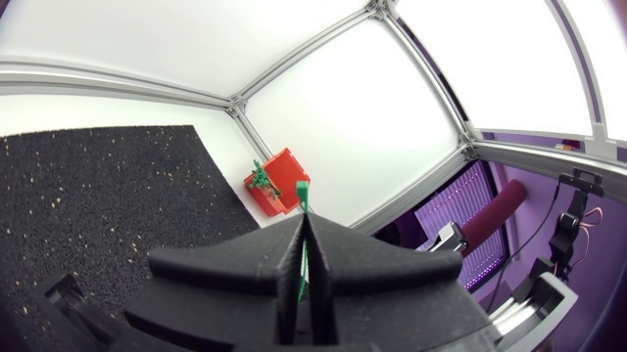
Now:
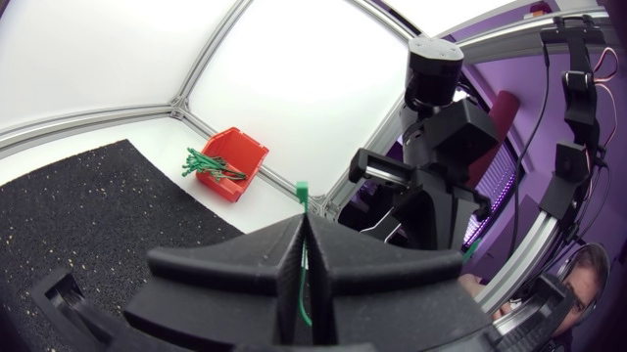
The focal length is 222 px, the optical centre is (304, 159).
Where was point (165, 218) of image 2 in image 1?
[222, 219]
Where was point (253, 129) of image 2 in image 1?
[301, 154]
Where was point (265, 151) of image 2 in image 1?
[307, 179]
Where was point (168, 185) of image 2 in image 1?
[225, 187]
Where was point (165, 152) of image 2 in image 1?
[219, 149]
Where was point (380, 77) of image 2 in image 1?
[421, 147]
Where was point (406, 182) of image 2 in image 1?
hidden
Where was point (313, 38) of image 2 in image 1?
[379, 93]
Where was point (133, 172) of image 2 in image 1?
[197, 164]
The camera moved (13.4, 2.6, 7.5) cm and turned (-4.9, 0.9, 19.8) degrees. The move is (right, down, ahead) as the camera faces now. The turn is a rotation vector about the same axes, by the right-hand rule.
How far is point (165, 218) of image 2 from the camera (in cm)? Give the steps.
Match in image 1: (222, 219)
Lens distortion: too large to triangulate
Depth by eye ~ 34.5 cm
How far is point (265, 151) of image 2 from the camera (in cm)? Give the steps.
Match in image 1: (307, 179)
Lens distortion: small
Corrected for the turn = (307, 179) rotated by (4.9, -0.9, -19.8) degrees = (307, 159)
Parallax in x = 307 - 265 = 42 px
Pixels from centre = 307 - 304 = 3 px
Depth = (focal length * move right - pixels from centre * move ahead) / parallax = (222 * 13.4 - 3 * 7.5) / 42 = (2974.8 - 22.5) / 42 = 2952.3 / 42 = 70.3 cm
